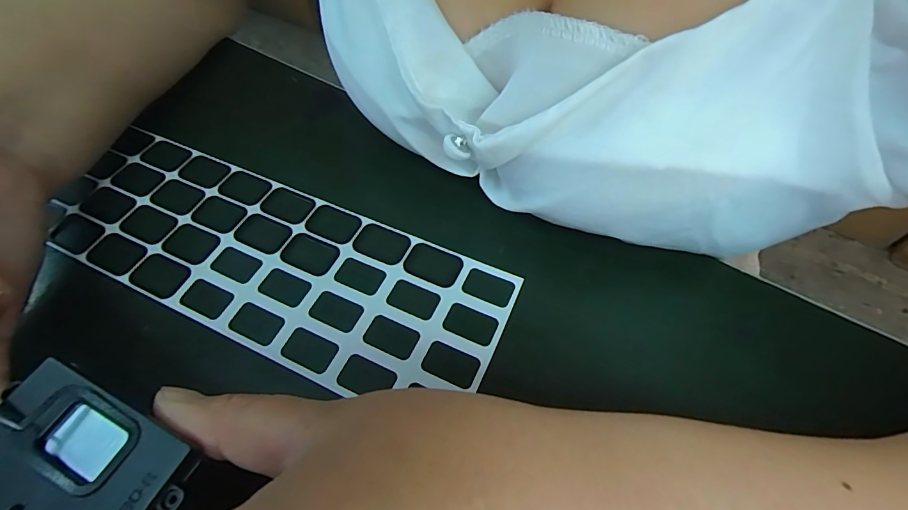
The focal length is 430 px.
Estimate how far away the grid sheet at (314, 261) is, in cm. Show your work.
Opposite edges: (58, 195), (490, 362)
Real span ~ 20.6 cm
Apparent span = sqrt((490 - 58)**2 + (362 - 195)**2) = 463 px
Depth = focal length * real span / apparent span = 430 * 20.6 / 463 = 19.1 cm
